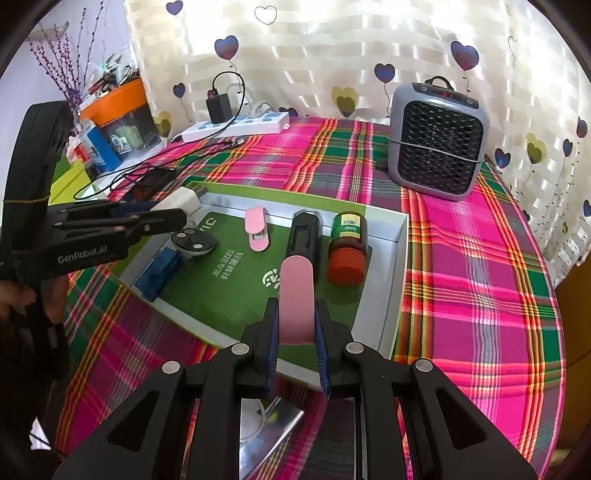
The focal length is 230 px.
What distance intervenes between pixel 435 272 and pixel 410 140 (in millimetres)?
141

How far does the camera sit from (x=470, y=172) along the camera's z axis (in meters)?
0.187

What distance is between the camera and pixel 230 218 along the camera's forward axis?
243 mm

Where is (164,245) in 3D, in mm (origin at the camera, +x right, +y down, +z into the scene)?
(-146, -2, 227)

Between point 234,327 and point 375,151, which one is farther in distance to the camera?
point 375,151

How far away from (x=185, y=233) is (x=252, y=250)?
2.76 inches

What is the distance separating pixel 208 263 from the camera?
20.4cm

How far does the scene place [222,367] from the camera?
0.067m

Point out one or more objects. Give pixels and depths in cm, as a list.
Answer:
- pink clip (295, 294): 11.3 cm

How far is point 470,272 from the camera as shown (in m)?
0.166

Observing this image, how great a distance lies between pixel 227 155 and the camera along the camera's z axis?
36.2 cm

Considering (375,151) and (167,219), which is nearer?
(167,219)

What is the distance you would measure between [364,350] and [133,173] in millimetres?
541

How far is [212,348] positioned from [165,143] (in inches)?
22.17

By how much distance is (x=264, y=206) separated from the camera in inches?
9.02

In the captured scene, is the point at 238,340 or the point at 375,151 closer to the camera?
the point at 238,340

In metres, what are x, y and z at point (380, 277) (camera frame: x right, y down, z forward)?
(0.071, 0.025, 0.176)

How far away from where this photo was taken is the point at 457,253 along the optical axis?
180mm
